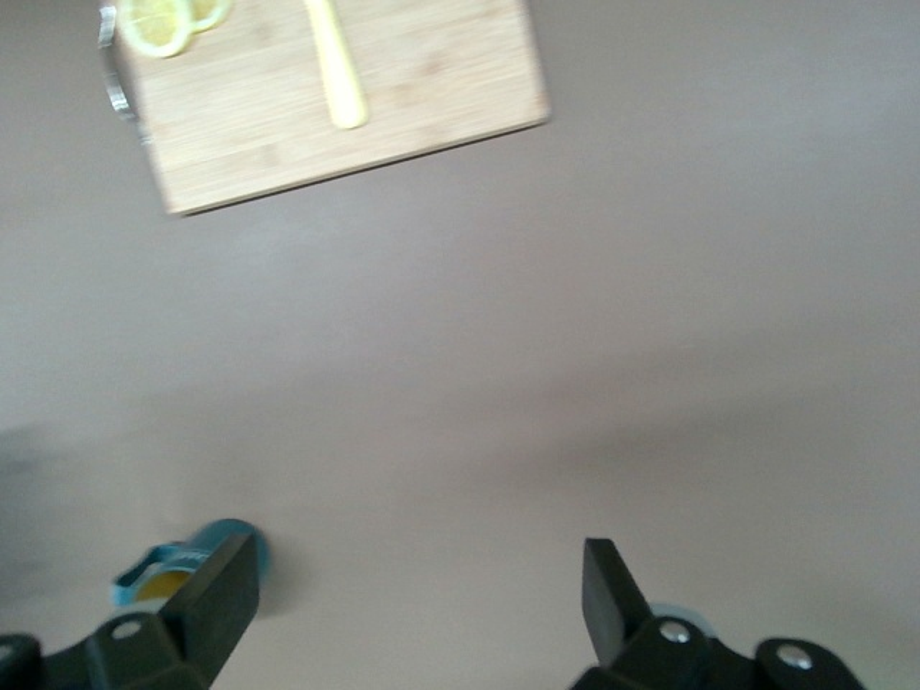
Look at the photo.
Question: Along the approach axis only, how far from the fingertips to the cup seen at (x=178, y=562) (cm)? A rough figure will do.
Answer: The cup seen at (x=178, y=562) is 28 cm ahead.

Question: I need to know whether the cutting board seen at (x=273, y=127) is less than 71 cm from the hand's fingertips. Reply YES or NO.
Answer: YES

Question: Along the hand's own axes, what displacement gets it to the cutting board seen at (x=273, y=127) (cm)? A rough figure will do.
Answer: You'd move 15 cm left, 21 cm up and 33 cm forward.

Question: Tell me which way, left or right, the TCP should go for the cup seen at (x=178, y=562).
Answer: Left, judging by the image.

